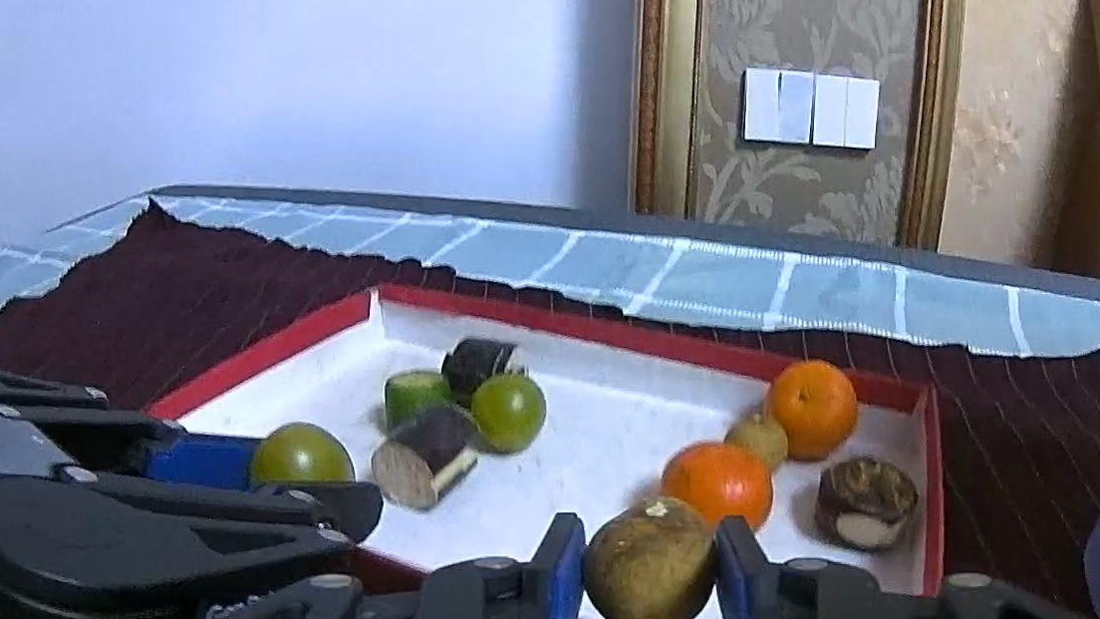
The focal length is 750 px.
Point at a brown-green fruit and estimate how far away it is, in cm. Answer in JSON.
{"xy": [650, 560], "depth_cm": 12.7}
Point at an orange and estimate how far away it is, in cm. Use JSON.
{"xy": [810, 398], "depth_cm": 32.0}
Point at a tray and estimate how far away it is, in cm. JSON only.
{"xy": [633, 394], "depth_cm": 38.3}
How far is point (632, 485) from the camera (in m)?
0.311
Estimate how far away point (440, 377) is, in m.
0.339
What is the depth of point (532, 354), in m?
0.398
